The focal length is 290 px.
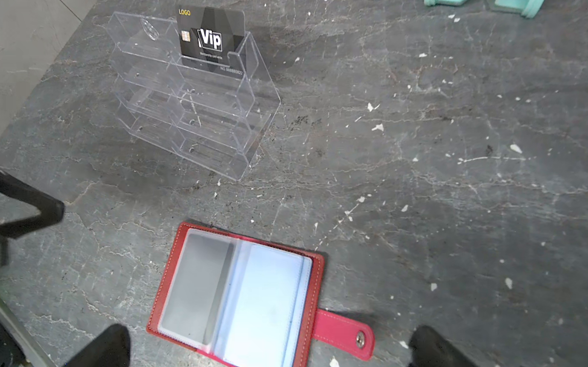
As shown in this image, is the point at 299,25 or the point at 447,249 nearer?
the point at 447,249

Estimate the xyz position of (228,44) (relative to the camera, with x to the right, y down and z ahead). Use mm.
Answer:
(-62, -123, 262)

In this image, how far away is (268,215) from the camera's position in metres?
0.29

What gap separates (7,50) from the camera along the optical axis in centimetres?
50.0

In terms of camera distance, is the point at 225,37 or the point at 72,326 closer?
the point at 225,37

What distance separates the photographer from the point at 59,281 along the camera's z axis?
32.8cm

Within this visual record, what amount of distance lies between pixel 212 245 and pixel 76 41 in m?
0.50

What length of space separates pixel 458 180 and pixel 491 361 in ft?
0.42

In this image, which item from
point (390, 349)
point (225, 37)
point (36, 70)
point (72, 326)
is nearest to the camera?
point (390, 349)

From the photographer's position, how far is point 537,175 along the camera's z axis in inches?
9.77

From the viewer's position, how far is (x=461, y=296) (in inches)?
9.15

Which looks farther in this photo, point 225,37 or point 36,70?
point 36,70

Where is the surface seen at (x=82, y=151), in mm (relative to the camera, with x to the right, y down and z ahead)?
(-309, -44, 394)

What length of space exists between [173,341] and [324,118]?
0.26m

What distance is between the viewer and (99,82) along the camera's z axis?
44.1 cm

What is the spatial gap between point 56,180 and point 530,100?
56.6 centimetres

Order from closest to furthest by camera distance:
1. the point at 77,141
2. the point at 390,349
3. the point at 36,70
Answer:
the point at 390,349, the point at 77,141, the point at 36,70

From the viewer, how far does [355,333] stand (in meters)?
0.22

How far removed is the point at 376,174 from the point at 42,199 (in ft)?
0.91

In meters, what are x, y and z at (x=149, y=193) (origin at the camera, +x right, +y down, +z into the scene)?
(-0.177, 0.011, 0.338)

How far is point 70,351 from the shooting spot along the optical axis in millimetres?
295

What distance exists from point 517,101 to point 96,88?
55.1cm

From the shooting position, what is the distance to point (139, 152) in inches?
14.41
